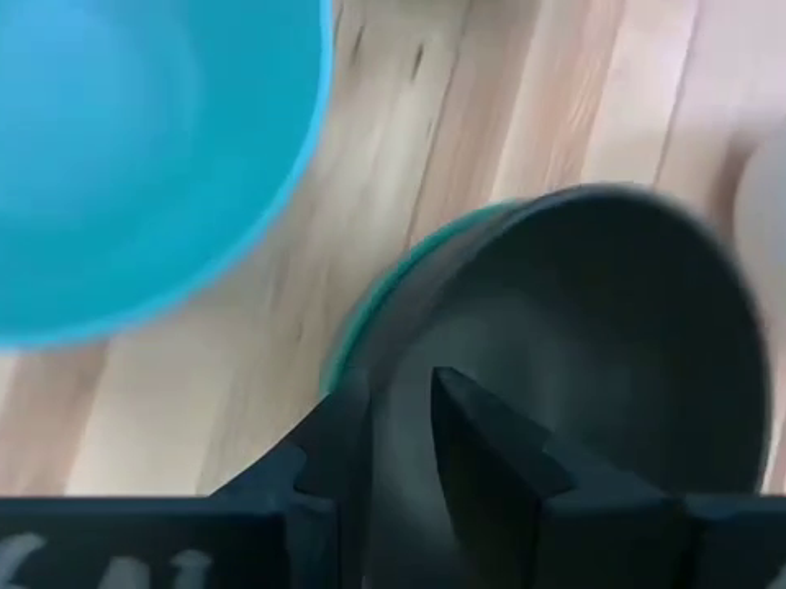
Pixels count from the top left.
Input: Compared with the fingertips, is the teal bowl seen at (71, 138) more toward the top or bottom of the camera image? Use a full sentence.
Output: The teal bowl seen at (71, 138) is closer to the top edge than the fingertips.
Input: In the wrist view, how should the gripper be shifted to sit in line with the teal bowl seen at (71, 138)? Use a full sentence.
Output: Depth aside, aligning with the teal bowl needs a move of 0.105m left and 0.046m up.
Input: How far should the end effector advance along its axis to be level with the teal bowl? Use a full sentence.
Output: The approach-axis offset between the TCP and the teal bowl is 0.088m.
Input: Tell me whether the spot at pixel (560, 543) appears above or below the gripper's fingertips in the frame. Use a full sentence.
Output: The spot at pixel (560, 543) appears below the gripper's fingertips in the frame.
